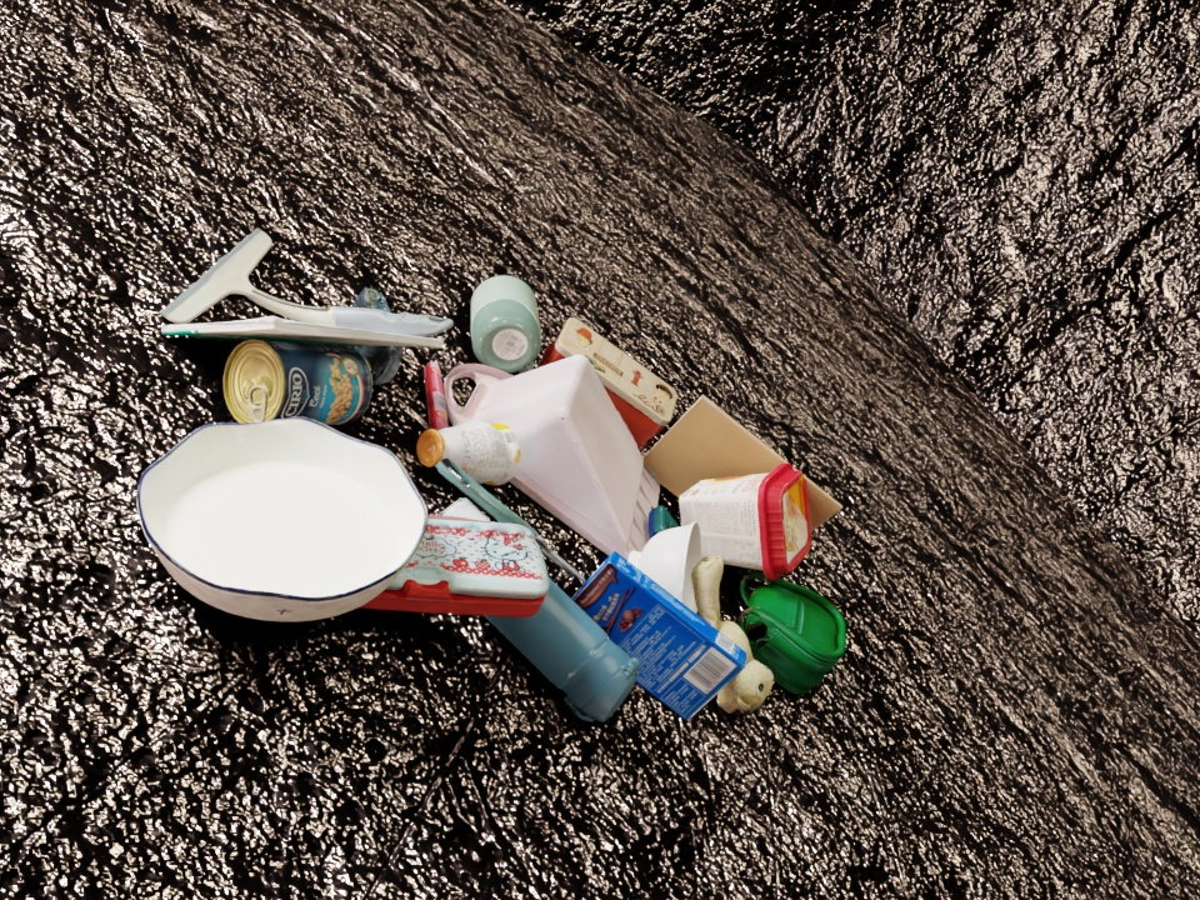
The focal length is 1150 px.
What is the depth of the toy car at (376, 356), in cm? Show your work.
Edges: (362, 289), (389, 382)
Real size ≈ 10.1 cm
Size in the image = √((389 - 362)² + (382 - 289)²) = 97 px
Depth = focal length · real size / size in the image = 1150 · 10.1 / 97 = 119.7 cm
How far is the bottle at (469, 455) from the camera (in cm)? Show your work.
Edges: (416, 445), (521, 456)
Real size ≈ 10.3 cm
Size in the image = √((521 - 416)² + (456 - 445)²) = 106 px
Depth = focal length · real size / size in the image = 1150 · 10.3 / 106 = 111.7 cm
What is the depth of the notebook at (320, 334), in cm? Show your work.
Edges: (160, 327), (443, 340)
Real size ≈ 25.9 cm
Size in the image = √((443 - 160)² + (340 - 327)²) = 283 px
Depth = focal length · real size / size in the image = 1150 · 25.9 / 283 = 105.2 cm
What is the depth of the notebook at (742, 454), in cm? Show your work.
Edges: (681, 416), (820, 526)
Real size ≈ 21.2 cm
Size in the image = √((820 - 681)² + (526 - 416)²) = 177 px
Depth = focal length · real size / size in the image = 1150 · 21.2 / 177 = 137.7 cm
